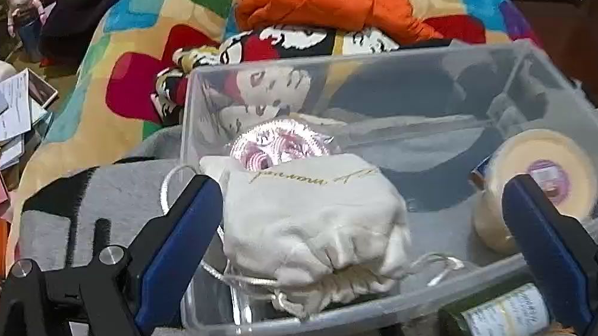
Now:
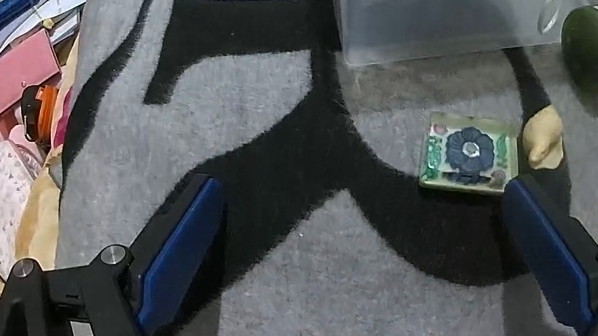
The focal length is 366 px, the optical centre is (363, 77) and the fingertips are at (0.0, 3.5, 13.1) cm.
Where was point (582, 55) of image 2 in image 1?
out of view
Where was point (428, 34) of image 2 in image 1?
[306, 328]
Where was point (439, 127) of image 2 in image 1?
out of view
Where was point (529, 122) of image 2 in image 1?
out of view
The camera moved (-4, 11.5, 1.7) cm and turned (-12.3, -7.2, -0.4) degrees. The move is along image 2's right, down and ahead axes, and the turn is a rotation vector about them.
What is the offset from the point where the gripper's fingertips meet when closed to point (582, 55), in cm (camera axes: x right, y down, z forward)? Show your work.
Same point in image 1: out of view, so can't triangulate
Depth ~ 15.5 cm
Right of the camera ~ 10.7 cm
Down from the camera ~ -1.1 cm
From the fingertips = (right, down, depth) - fingertips = (10.7, -1.1, 15.5) - (0.0, 3.5, 13.1) = (10.7, -4.6, 2.4) cm
Between the fingers? no
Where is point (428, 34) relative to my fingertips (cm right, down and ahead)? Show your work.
Same point in image 1: (306, 328)
Lens distortion: too large to triangulate
Depth ~ 15.8 cm
Right of the camera = (x - centre x) * depth / focal length = (428 - 363) * 15.8 / 366 = 2.8 cm
Down from the camera = (y - centre y) * depth / focal length = (34 - 77) * 15.8 / 366 = -1.9 cm
From the fingertips = (right, down, depth) - fingertips = (2.8, -1.9, 15.8) - (0.0, 3.5, 13.1) = (2.8, -5.4, 2.7) cm
Between the fingers? no
